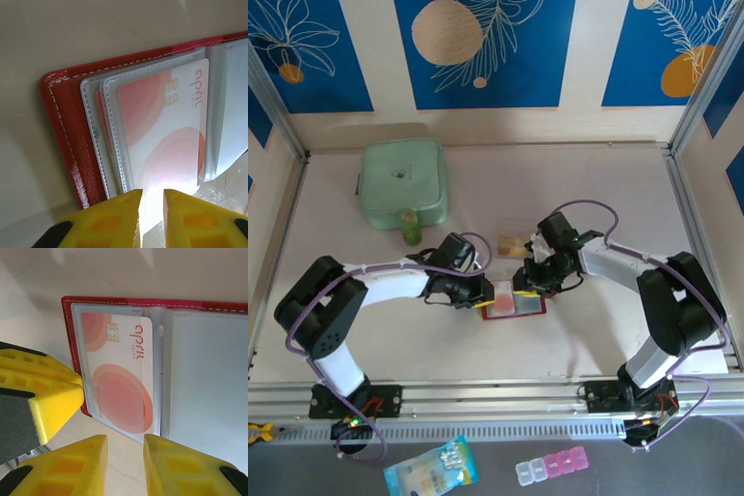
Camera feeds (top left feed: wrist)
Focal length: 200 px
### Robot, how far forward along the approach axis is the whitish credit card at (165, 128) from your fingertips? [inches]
0.8 in

